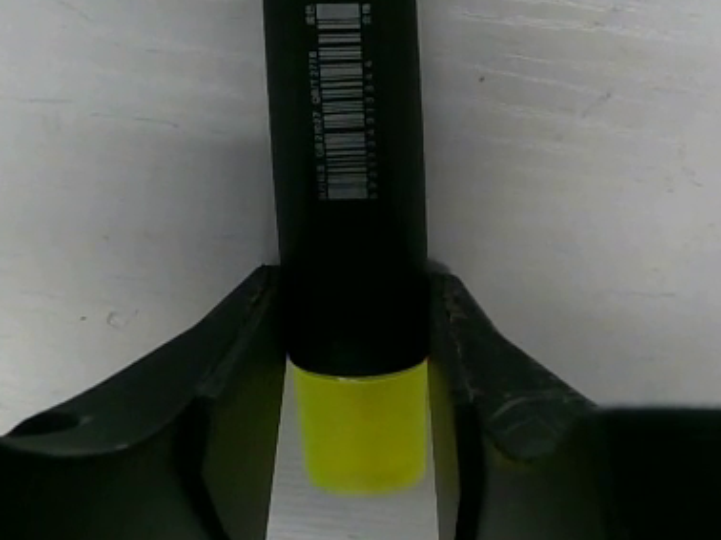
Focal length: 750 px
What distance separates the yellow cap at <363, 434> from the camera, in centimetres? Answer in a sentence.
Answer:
The yellow cap at <363, 434> appears at a camera distance of 14.2 cm.
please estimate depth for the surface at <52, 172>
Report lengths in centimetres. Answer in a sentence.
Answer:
The distance between the lens and the surface at <52, 172> is 14.1 cm.
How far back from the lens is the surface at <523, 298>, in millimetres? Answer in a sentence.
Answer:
Relative to the camera, the surface at <523, 298> sits at a depth of 151 mm.
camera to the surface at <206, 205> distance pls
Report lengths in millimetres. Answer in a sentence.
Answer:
From the viewpoint of this photo, the surface at <206, 205> is 143 mm away.
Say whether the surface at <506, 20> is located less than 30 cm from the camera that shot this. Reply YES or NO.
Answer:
YES
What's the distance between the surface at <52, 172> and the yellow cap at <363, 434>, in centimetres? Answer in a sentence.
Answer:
From the surface at <52, 172> to the yellow cap at <363, 434> it is 7.6 cm.
